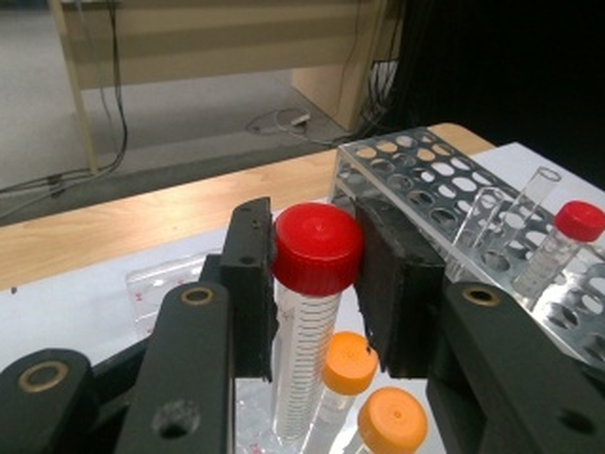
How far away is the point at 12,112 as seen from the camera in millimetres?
1795

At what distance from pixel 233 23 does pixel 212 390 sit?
153.8 centimetres

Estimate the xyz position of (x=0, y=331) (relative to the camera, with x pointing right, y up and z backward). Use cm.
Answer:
(-20.5, -7.2, -26.2)

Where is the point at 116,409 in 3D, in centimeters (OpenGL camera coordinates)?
(-2.9, -2.8, -6.2)

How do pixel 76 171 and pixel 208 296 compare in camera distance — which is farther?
pixel 76 171

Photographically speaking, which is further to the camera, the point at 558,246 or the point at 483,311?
the point at 558,246

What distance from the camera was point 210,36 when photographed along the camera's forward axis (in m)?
1.382

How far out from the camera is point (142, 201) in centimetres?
41.3

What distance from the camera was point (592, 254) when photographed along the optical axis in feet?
0.953

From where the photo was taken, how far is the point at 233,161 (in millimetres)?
1696

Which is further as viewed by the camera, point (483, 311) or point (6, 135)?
point (6, 135)

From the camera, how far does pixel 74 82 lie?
4.181ft

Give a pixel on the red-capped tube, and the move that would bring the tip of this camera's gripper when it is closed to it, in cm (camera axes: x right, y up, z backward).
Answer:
(305, 313), offset (0.0, -1.9, 1.1)

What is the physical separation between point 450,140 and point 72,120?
1.783 metres

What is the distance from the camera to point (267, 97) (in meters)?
2.232

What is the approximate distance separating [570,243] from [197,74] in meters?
1.442

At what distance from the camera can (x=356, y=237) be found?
0.323ft

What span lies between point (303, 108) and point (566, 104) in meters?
1.306
